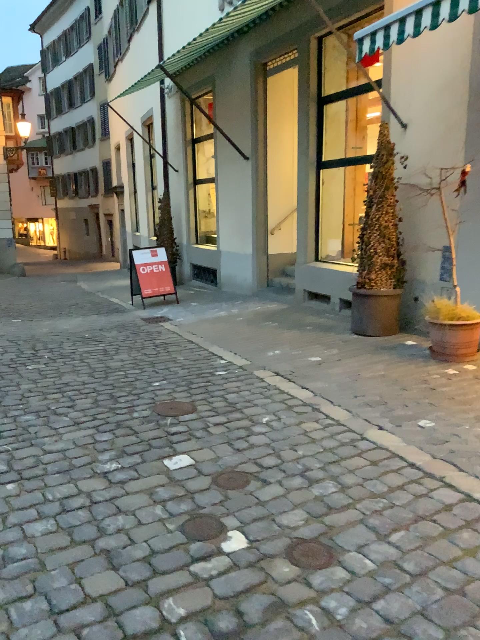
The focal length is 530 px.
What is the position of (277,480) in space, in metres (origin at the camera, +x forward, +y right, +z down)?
(2.75, 0.20, 0.87)

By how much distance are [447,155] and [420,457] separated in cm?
254

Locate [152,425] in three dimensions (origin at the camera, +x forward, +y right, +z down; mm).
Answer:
(3463, -565, 732)

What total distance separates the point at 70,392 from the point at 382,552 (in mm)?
2739

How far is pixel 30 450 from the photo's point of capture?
10.1ft

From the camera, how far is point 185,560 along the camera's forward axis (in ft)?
6.88

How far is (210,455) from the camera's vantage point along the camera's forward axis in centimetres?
304

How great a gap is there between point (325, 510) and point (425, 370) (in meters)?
2.28

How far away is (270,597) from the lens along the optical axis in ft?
6.19

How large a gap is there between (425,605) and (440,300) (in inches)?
127

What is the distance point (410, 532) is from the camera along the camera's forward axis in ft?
7.45

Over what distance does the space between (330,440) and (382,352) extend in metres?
1.96

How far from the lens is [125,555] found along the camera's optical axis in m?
2.13

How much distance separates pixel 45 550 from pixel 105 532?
0.81ft

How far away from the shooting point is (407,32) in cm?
363

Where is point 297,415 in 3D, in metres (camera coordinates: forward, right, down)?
(3.63, 0.40, 0.70)

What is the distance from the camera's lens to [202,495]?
8.52 feet

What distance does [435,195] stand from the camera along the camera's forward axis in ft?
14.7
